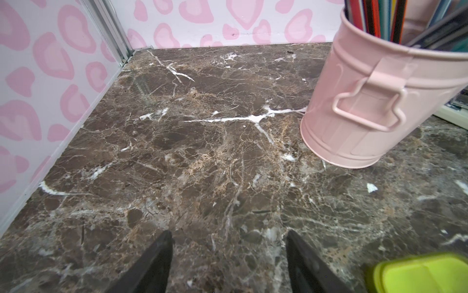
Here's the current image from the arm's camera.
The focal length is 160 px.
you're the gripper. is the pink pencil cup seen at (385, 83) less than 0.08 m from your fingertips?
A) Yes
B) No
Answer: B
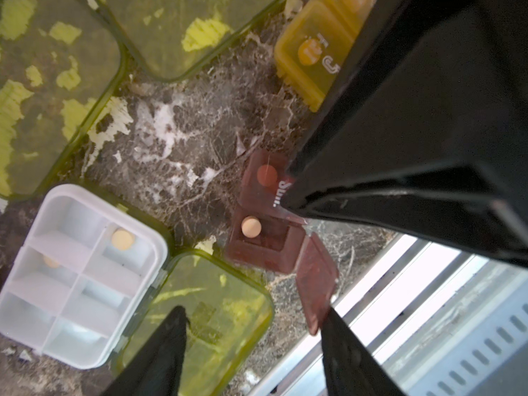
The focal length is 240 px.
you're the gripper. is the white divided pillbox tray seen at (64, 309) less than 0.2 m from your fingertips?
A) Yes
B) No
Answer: A
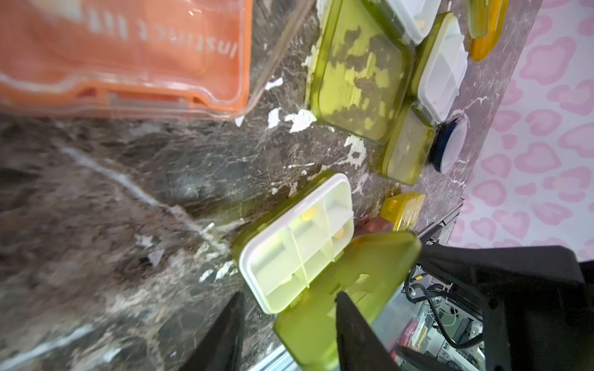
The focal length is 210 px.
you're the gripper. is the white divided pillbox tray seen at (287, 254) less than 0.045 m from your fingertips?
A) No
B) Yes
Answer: B
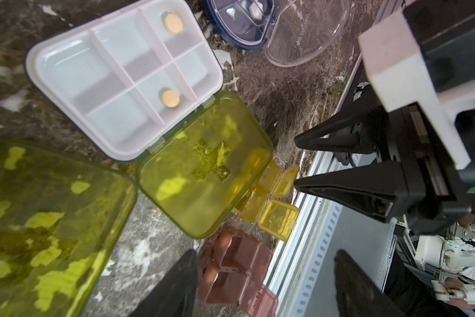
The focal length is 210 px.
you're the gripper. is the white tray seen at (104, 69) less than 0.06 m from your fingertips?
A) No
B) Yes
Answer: A
